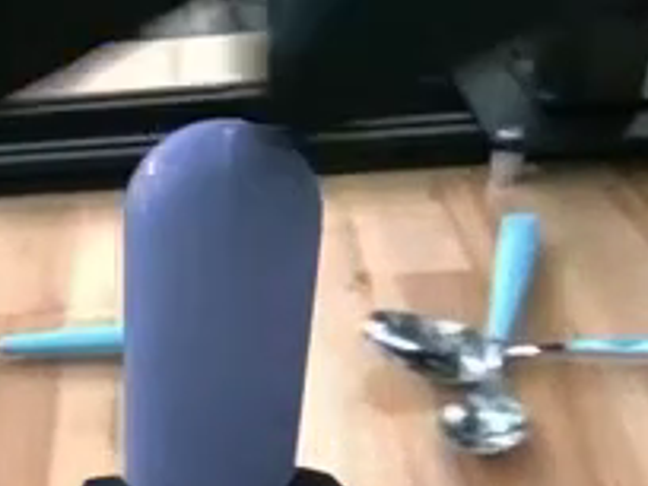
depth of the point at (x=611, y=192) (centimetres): 53.0
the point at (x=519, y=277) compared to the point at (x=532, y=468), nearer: point at (x=532, y=468)
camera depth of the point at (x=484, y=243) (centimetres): 49.3
